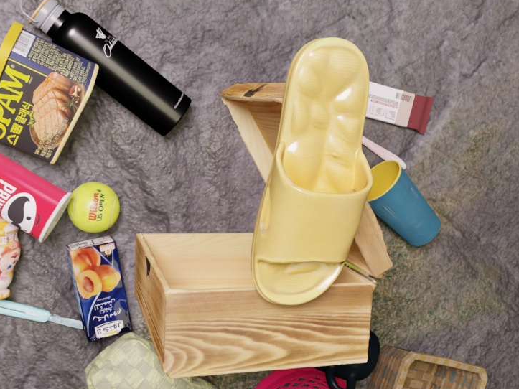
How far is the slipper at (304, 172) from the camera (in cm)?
62.3
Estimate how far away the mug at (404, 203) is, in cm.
96.6
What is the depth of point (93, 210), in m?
0.811
